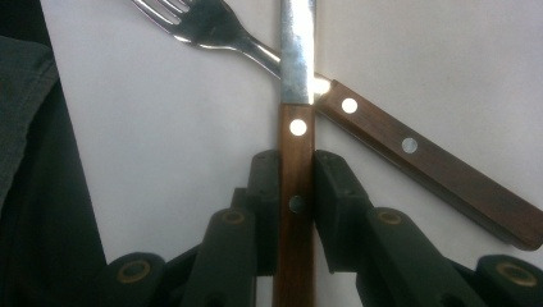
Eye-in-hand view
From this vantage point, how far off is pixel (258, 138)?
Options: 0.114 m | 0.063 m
0.114 m
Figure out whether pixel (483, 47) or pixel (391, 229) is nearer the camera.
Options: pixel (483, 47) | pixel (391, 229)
pixel (391, 229)
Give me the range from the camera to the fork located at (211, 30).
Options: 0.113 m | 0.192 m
0.113 m
